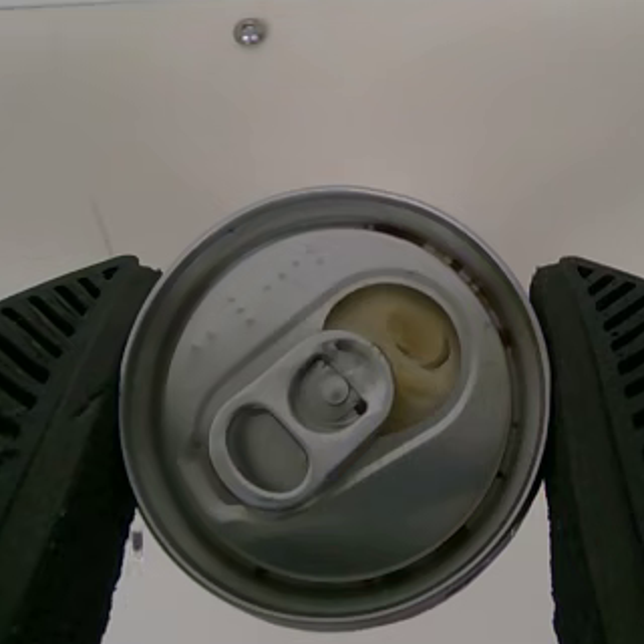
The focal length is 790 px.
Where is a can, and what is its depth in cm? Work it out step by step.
Pixel: (337, 369)
Edge pixels: (335, 188), (335, 628)
Size in the image = 628 - 188 = 440 px
Physical size: about 5.5 cm
Distance from the camera = focal length * physical size / size in the image = 790 * 5.5 / 440 = 9.9 cm
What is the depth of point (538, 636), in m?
0.269
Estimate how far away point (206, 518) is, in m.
0.096
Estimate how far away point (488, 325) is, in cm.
10.4
